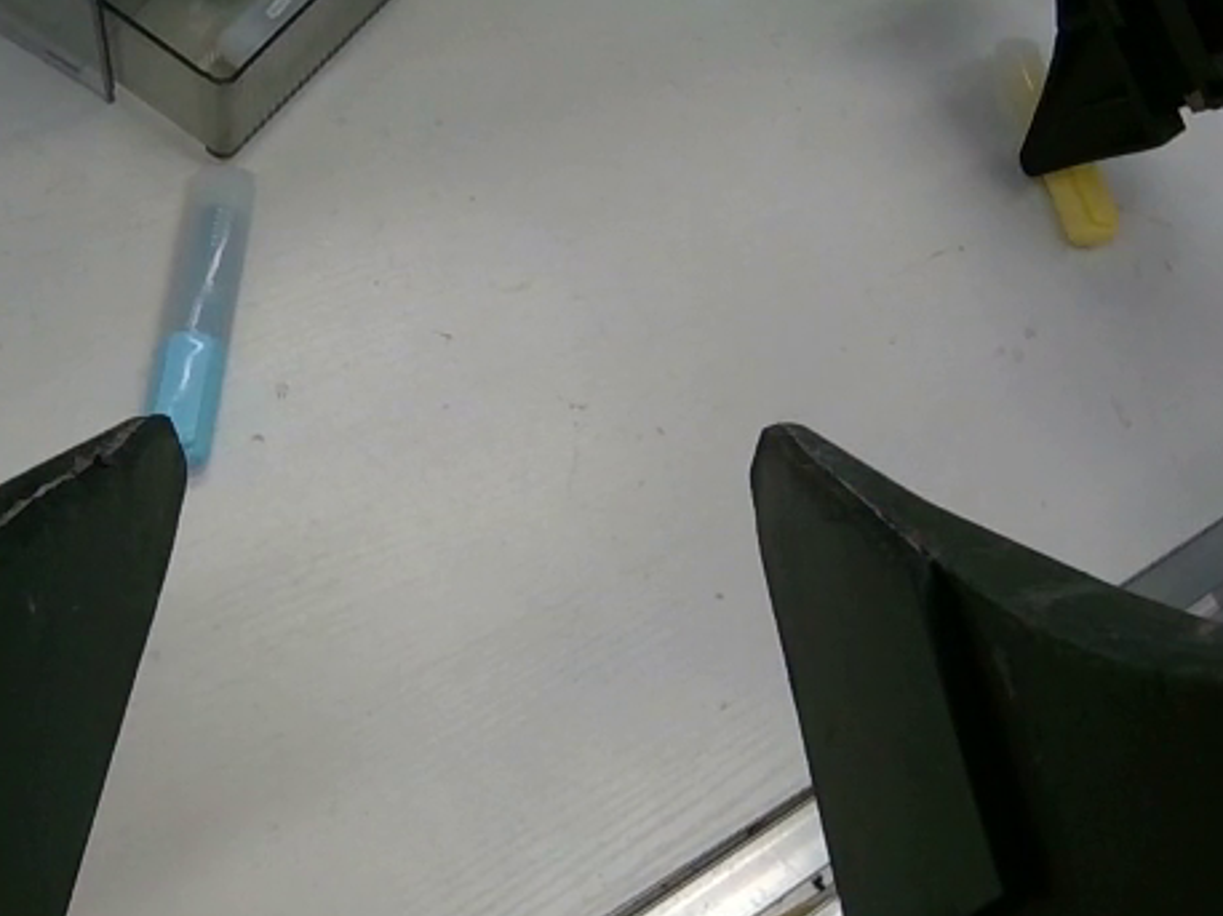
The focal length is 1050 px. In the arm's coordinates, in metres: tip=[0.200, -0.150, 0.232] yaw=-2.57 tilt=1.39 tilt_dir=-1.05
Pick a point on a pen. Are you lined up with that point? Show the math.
Pen: pixel (196, 332)
Where the gripper would land if lowered vertically: (316, 690)
Error right in the image ~ -0.053 m
Error up in the image ~ 0.114 m
Image right, in the arm's axes = (cos(yaw), sin(yaw)) = (cos(-2.57), sin(-2.57)) = (-0.841, -0.541)
Image up, in the arm's axes = (-sin(yaw), cos(yaw)) = (0.541, -0.841)
Move = error right * image right + error up * image up = -0.053 * (-0.841, -0.541) + 0.114 * (0.541, -0.841) = (0.106, -0.067) m
Target = tip + move = (0.200, -0.150) + (0.106, -0.067) = (0.306, -0.217) m
Distance to move = sqrt(0.106**2 + (-0.067)**2) = 0.125 m
Lined up (within 0.02 m)? 0.125 >= 0.02, so no
